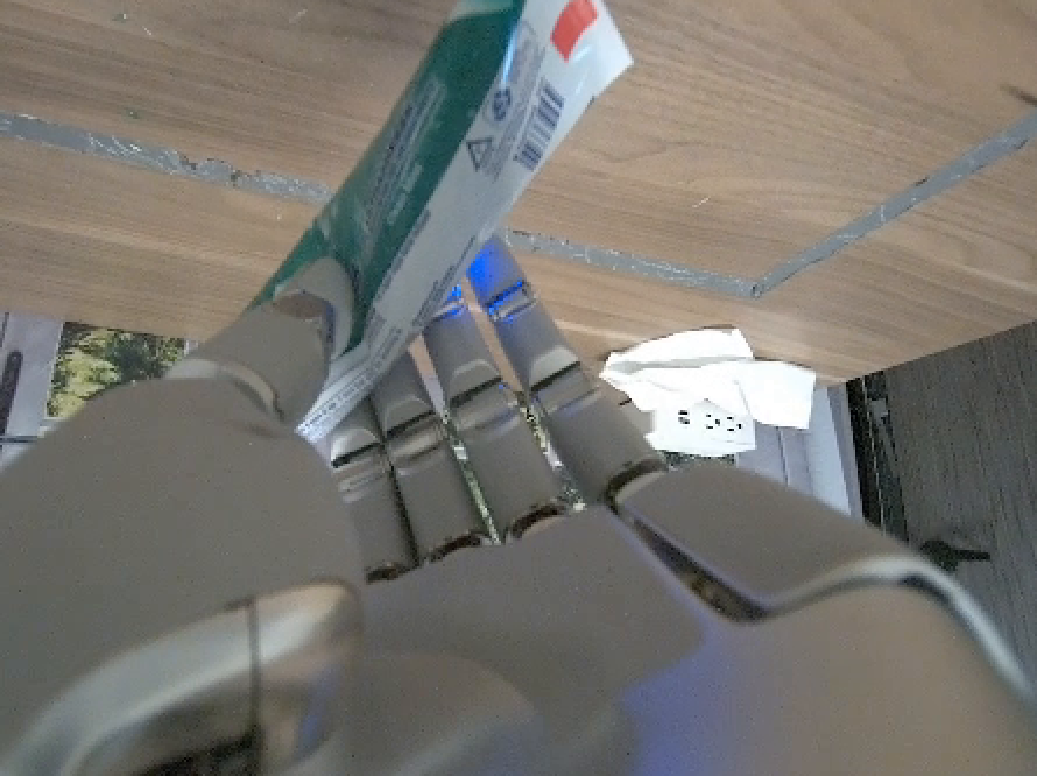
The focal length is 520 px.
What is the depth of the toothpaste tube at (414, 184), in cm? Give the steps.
Real size ≈ 2.9 cm
Opposite edges: (369, 149), (484, 239)
Size in pixels = √((484 - 369)² + (239 - 149)²) = 146 px
Depth = focal length · real size / size in pixels = 520 · 2.9 / 146 = 10.3 cm
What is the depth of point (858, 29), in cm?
19.9
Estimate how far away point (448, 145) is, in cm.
9.6
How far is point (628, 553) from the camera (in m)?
0.069
